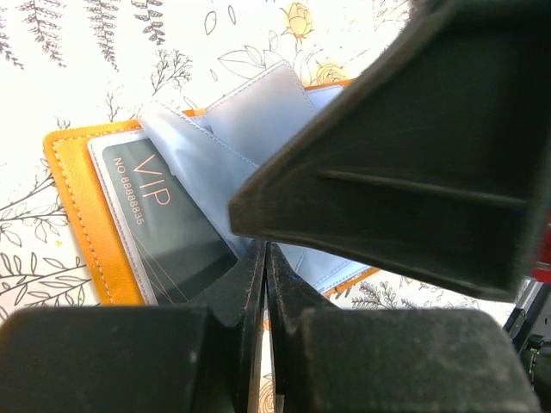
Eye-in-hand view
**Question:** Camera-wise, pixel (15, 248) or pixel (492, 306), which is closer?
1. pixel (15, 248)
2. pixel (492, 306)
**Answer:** 1

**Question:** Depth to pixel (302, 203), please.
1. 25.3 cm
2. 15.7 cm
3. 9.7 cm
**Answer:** 3

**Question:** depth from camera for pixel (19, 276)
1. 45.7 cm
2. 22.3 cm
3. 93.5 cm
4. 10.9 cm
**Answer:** 4

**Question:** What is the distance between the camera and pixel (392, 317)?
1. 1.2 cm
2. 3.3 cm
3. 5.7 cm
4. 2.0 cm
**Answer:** 2

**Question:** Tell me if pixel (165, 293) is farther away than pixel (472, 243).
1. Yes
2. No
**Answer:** 1

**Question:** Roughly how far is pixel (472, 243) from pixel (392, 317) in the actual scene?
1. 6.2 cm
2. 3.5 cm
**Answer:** 1

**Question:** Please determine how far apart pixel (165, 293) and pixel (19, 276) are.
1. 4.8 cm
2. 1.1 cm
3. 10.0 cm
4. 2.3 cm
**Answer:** 1

